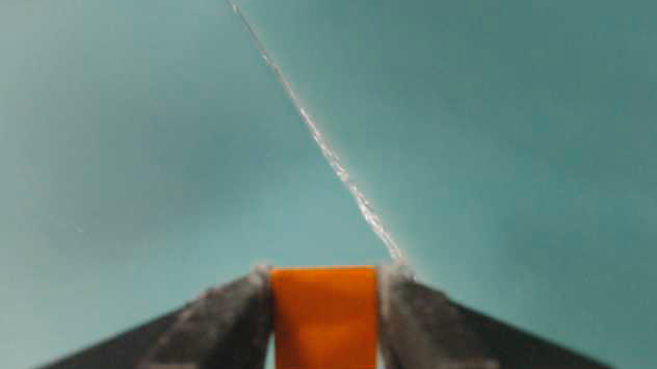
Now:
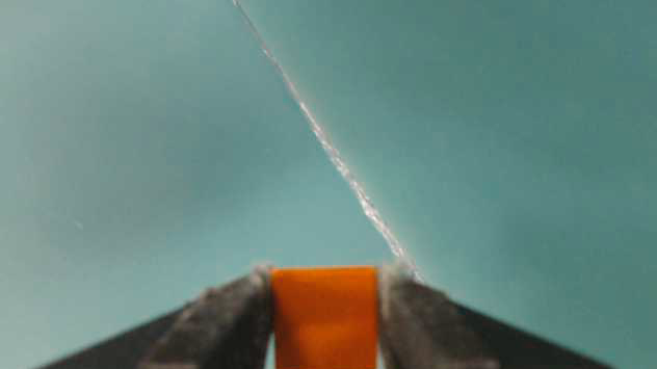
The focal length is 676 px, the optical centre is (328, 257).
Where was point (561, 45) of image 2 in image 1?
[557, 50]
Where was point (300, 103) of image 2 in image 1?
[300, 109]
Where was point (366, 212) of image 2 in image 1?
[365, 217]
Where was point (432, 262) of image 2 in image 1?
[431, 264]
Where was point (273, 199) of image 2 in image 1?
[273, 202]
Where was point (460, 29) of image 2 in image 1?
[456, 35]
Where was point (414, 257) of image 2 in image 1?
[412, 258]
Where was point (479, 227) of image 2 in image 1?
[477, 229]
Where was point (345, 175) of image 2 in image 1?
[345, 180]
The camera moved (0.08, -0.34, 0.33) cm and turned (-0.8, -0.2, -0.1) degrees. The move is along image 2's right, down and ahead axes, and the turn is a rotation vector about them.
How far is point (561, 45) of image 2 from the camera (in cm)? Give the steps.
In image 1: (557, 50)
Lens distortion: small
Corrected for the turn = (557, 50) rotated by (0.8, 0.2, 0.1) degrees = (561, 40)
Disparity in y = 40 − 45 = -5 px, too small to triangulate
Estimated depth ≈ 31.8 cm
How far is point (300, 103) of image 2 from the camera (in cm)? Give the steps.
In image 1: (300, 109)
Lens distortion: small
Corrected for the turn = (300, 109) rotated by (0.8, 0.2, 0.1) degrees = (303, 99)
Disparity in y = 99 − 103 = -4 px, too small to triangulate
Estimated depth ≈ 33.4 cm
